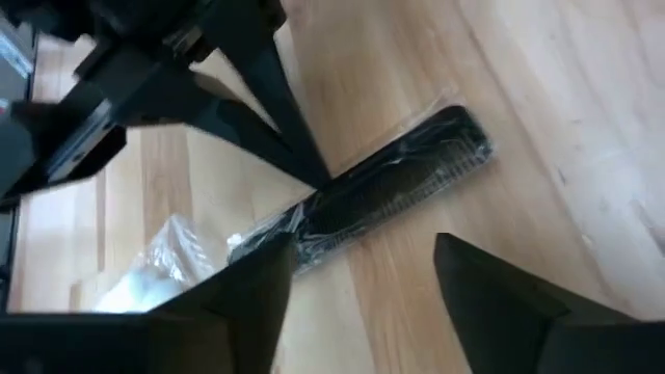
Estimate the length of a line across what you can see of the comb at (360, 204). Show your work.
Physical span: about 2.4 cm
Endpoints: (341, 175), (374, 225)
Apparent span = sqrt((374 - 341)^2 + (225 - 175)^2) = 60 px
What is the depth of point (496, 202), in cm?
11.1
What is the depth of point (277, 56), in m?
0.124
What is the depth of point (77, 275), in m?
0.238
